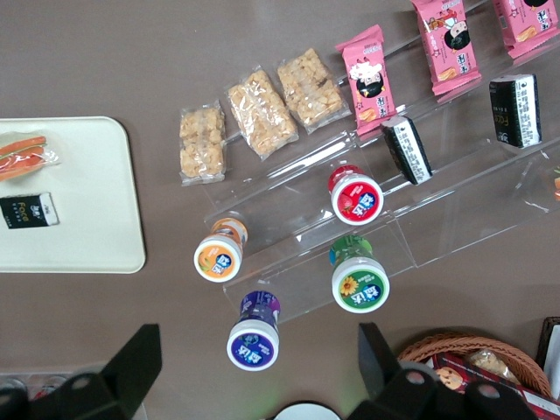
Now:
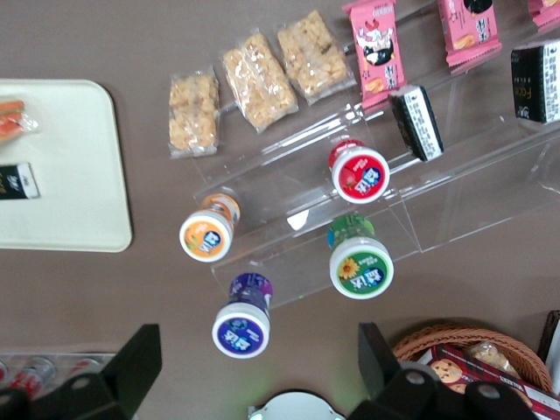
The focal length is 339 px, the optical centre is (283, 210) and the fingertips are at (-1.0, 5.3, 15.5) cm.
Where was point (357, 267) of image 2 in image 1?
[356, 285]
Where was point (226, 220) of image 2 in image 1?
[235, 243]
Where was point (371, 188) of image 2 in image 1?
[367, 211]
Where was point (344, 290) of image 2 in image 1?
[345, 305]
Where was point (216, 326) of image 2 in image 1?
[230, 342]
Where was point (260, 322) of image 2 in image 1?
[270, 337]
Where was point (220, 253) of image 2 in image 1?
[231, 273]
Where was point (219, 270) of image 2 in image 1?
[230, 289]
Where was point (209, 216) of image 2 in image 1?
[220, 240]
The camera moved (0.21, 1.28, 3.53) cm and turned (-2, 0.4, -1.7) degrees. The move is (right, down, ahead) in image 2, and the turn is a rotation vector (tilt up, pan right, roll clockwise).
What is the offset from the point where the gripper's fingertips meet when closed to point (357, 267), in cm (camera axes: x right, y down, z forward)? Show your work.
Match in image 1: (356, 285)
Lens distortion: small
Without the rotation = (356, 285) rotated by (2, -0.4, 1.7) degrees = (351, 275)
Shift in y = 275 − 267 = 8 px, too small to triangulate
Depth ≈ 29.4 cm
Right of the camera = (x − centre x) × depth / focal length = (357 − 283) × 29.4 / 339 = 6.4 cm
Down from the camera = (y − centre y) × depth / focal length = (267 − 210) × 29.4 / 339 = 4.9 cm
Offset = (right, down, depth) − fingertips = (6.4, 4.9, 29.4) − (-1.0, 5.3, 15.5) = (7.4, -0.4, 13.9) cm
Would closing now pinch that exact spot? no
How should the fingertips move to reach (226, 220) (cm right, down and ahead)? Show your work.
Match in image 1: (235, 243)
Lens distortion: small, but the parallax is too slight for a reliable depth
Depth ≈ 36.4 cm
Right of the camera = (x − centre x) × depth / focal length = (226 − 283) × 36.4 / 339 = -6.1 cm
Down from the camera = (y − centre y) × depth / focal length = (220 − 210) × 36.4 / 339 = 1.1 cm
Offset = (right, down, depth) − fingertips = (-6.1, 1.1, 36.4) − (-1.0, 5.3, 15.5) = (-5.1, -4.2, 20.9) cm
Would closing now pinch that exact spot? no
